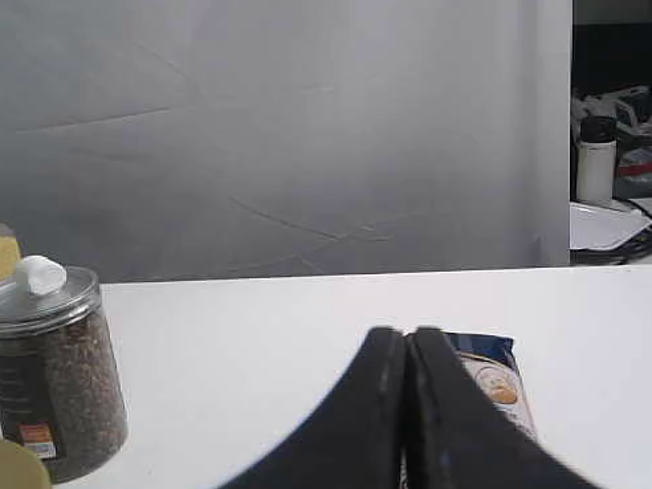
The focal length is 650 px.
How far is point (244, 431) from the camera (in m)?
0.469
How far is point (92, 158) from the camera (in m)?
0.913
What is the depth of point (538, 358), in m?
0.544
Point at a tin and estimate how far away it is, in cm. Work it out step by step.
Pixel: (77, 391)
Endpoints: (34, 294), (73, 477)
Size in the image = √((73 − 34)² + (477 − 294)²) = 187 px
Actual size ≈ 12.2 cm
Distance = focal length × actual size ÷ size in the image = 650 × 12.2 ÷ 187 = 42.4 cm
